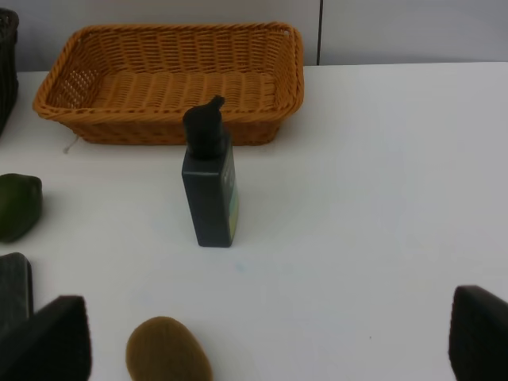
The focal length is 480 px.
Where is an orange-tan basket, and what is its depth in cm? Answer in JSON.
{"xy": [171, 82], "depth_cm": 66.6}
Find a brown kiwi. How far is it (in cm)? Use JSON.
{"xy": [168, 349], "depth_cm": 35.7}
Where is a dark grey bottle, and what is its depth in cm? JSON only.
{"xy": [210, 184], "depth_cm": 38.7}
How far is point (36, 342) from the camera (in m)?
0.095
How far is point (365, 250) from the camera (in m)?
0.454
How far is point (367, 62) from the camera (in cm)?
71.7
